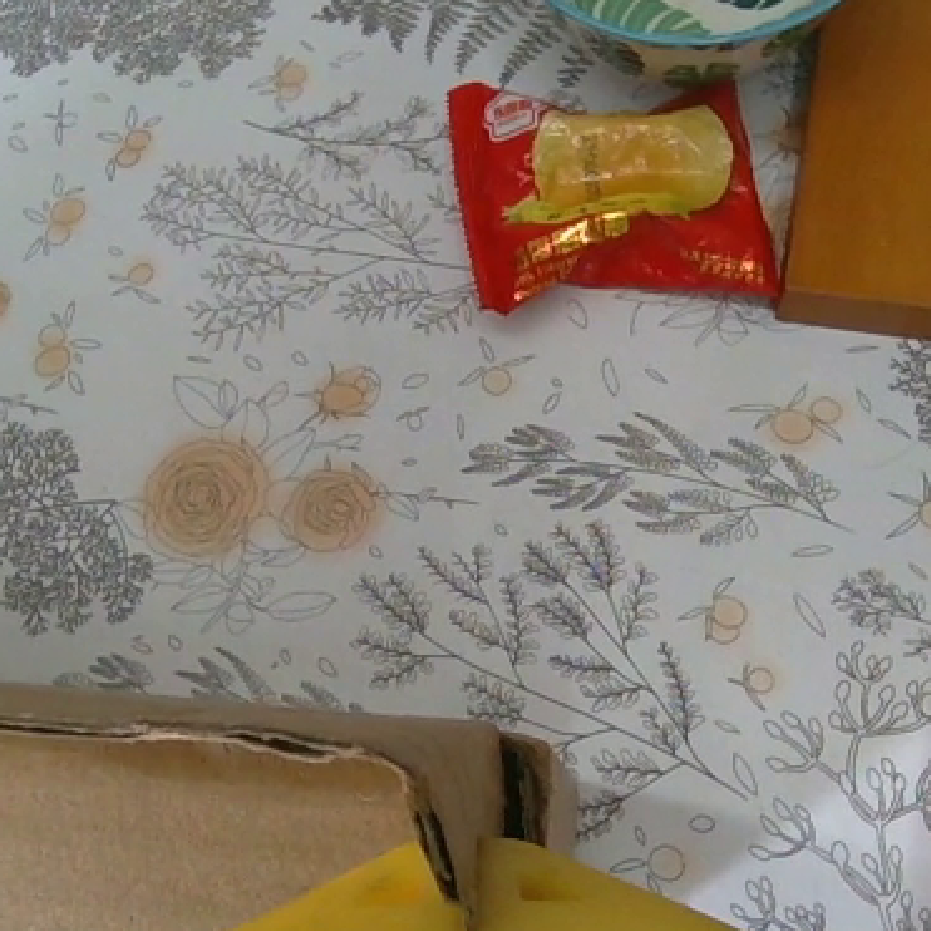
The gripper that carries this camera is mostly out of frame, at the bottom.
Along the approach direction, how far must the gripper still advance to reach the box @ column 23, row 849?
13 millimetres
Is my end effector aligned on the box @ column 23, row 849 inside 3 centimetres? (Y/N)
N
